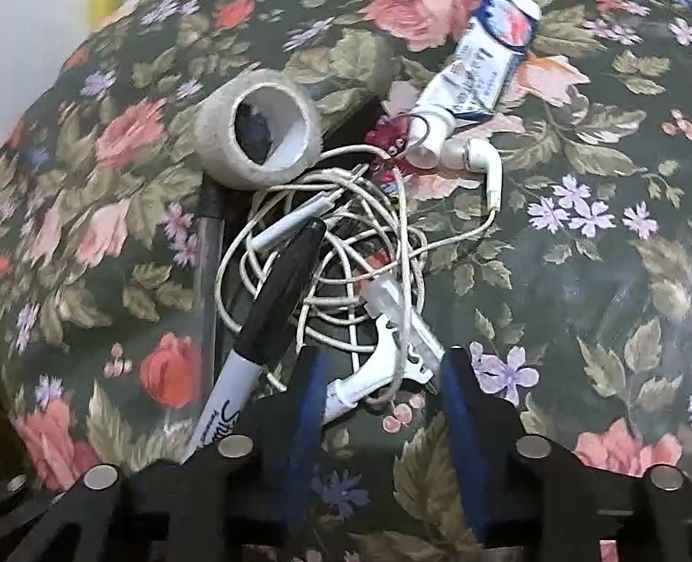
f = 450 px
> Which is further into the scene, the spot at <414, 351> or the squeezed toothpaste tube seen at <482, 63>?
the squeezed toothpaste tube seen at <482, 63>
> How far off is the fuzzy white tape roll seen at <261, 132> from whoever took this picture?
about 5.5 in
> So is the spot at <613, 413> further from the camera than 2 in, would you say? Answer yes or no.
yes
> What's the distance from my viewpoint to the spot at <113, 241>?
about 6.2 in
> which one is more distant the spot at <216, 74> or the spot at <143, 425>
the spot at <216, 74>
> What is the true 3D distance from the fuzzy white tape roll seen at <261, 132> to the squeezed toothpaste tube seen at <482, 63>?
about 3.6 in
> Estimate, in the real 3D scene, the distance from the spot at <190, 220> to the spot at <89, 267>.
about 1.9 in
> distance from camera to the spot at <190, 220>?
about 6.1 in
